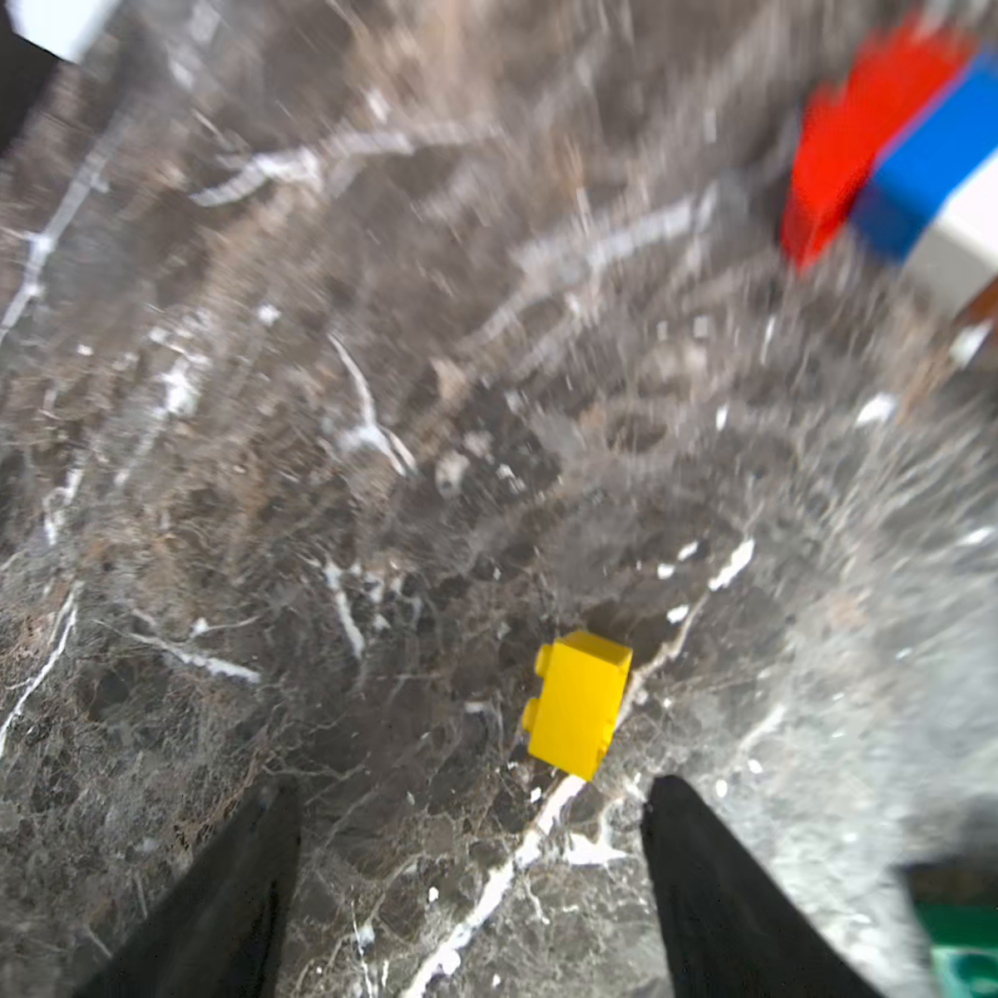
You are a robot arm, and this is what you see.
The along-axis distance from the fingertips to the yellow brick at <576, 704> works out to five centimetres.
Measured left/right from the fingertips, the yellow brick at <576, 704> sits three centimetres right.
